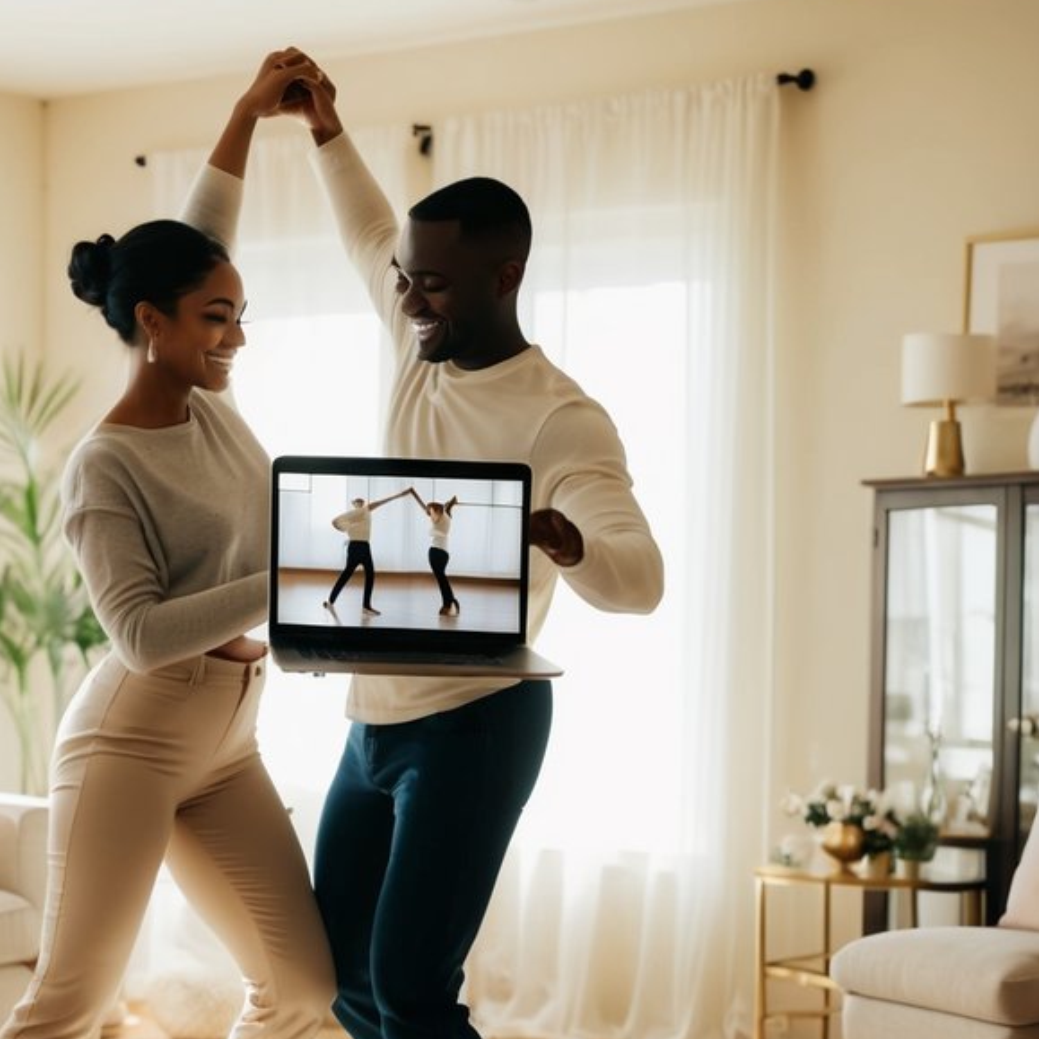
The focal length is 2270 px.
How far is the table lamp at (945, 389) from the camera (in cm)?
523.8
